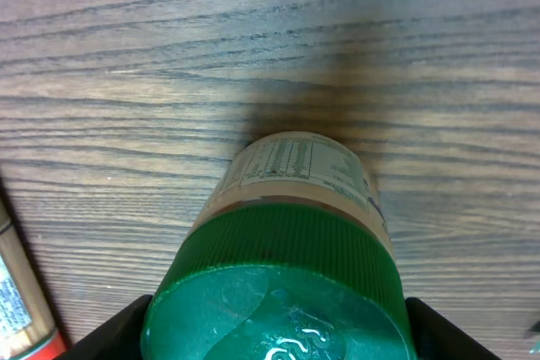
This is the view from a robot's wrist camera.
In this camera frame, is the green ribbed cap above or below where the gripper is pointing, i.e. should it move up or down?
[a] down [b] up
[b] up
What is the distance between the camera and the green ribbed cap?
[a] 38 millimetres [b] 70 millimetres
[b] 70 millimetres
